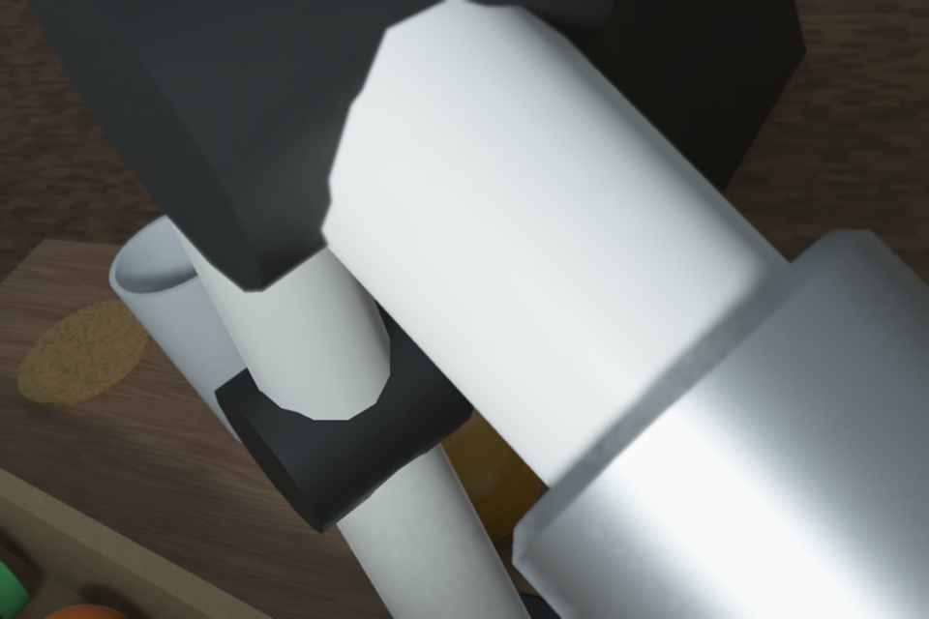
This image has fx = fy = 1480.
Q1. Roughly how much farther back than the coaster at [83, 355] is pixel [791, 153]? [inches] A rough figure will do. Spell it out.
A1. sixty inches

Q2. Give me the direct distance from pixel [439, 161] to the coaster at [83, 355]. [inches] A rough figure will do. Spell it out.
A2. twenty-eight inches

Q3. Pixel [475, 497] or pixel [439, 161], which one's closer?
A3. pixel [439, 161]

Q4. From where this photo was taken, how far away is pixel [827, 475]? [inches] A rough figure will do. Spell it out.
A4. six inches

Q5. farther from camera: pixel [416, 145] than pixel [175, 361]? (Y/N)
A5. N

